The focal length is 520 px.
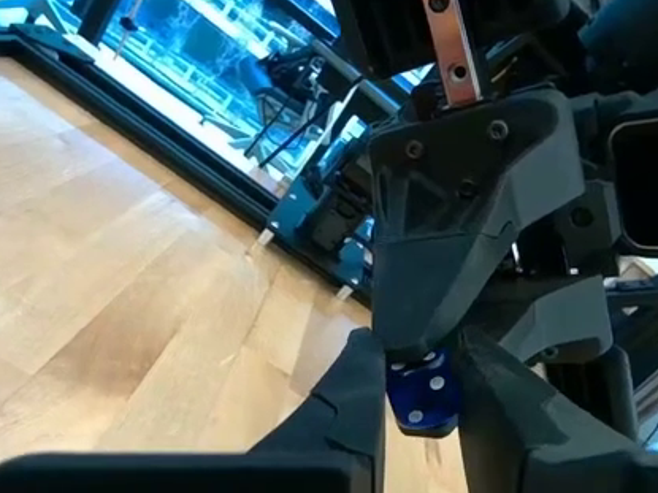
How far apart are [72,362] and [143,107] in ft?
1.290

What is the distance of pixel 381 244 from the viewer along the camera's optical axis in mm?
134

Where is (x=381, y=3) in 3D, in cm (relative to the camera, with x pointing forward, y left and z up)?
(15.8, -1.6, 7.4)

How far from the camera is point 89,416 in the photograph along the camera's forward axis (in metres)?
0.281

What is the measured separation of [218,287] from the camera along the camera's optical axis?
17.92 inches

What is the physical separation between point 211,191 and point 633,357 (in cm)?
53.7

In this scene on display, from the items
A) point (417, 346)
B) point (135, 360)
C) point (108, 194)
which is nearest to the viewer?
point (417, 346)

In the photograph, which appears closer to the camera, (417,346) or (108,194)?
(417,346)

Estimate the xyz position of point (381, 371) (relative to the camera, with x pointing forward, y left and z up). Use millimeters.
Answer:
(83, -9, -20)

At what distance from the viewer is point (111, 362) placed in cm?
31.9

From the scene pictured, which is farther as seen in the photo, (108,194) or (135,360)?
(108,194)

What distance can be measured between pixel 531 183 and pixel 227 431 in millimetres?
270

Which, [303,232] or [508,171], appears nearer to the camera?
[508,171]

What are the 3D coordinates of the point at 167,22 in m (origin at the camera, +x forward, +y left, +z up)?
(2.787, 0.848, 1.178)

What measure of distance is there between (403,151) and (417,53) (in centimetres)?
3.3

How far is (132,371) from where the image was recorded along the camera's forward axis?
0.323m

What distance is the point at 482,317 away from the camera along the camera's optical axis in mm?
132

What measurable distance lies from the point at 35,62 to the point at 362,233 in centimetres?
39.0

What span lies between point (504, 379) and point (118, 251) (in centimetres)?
37.8

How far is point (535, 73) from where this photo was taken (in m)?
0.171

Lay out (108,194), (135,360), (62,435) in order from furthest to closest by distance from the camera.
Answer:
1. (108,194)
2. (135,360)
3. (62,435)

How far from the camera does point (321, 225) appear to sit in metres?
0.588

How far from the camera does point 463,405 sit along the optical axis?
0.086 m
